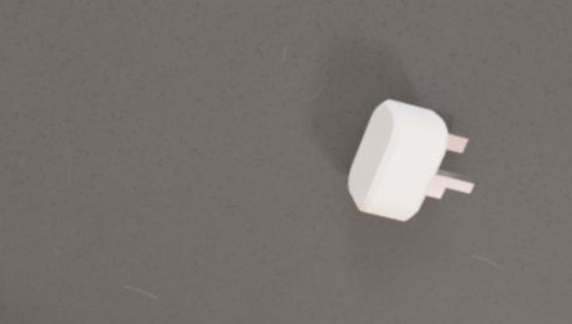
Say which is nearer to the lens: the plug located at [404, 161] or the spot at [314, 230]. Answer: The plug located at [404, 161] is closer to the camera.
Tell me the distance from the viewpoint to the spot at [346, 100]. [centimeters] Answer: The spot at [346, 100] sits about 26.1 cm away.
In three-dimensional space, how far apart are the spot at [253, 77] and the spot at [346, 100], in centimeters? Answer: Approximately 4.0 cm.
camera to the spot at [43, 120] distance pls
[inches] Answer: 9.7 in, roughly.
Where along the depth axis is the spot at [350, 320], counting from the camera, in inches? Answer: I'd estimate 12.1 in.
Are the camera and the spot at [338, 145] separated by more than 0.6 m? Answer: no
